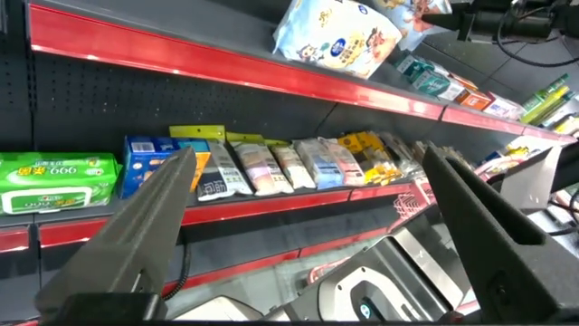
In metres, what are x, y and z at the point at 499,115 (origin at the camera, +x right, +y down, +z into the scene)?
(0.818, -0.213, 1.130)

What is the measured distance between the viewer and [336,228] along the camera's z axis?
1539 mm

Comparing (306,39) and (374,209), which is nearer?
(306,39)

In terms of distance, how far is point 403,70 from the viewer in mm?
791

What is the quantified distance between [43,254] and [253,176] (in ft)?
2.06

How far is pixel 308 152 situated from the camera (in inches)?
39.26

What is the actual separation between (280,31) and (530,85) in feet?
6.25

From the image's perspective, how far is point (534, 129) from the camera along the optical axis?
1.37 meters

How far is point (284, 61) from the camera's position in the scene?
44.4 cm

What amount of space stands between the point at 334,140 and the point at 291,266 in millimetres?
612

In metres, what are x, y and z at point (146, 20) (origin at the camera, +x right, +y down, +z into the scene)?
(-0.161, -0.170, 0.331)

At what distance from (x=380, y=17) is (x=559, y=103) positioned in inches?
61.05

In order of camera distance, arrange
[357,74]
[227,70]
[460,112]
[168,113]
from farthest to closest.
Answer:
[460,112], [168,113], [357,74], [227,70]

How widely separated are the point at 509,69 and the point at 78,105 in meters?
1.75

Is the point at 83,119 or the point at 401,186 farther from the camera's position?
the point at 401,186

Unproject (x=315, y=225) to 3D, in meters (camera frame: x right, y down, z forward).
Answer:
(0.133, 0.271, 1.465)

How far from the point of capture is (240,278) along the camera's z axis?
3.935 feet

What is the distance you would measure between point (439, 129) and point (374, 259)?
140.9 centimetres

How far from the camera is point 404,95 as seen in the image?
2.184ft

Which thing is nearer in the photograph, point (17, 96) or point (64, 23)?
point (64, 23)

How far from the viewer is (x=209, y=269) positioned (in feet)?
3.51

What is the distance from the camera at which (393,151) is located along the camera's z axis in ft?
4.20

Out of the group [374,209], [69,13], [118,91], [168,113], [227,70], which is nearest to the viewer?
[69,13]
